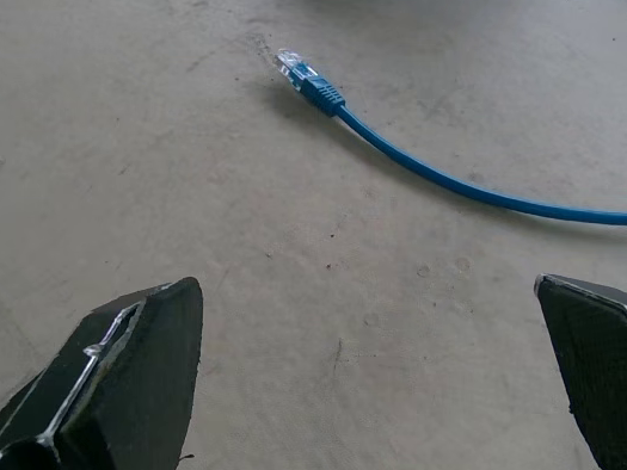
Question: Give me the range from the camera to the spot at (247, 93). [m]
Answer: 0.207 metres

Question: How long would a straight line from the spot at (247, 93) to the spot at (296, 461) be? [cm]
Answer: 14.9 centimetres

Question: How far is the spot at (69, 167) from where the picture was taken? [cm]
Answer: 18.2 centimetres

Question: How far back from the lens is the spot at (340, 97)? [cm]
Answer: 19.9 centimetres

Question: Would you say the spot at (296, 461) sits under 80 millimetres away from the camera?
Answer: No

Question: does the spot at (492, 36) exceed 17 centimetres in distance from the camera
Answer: Yes

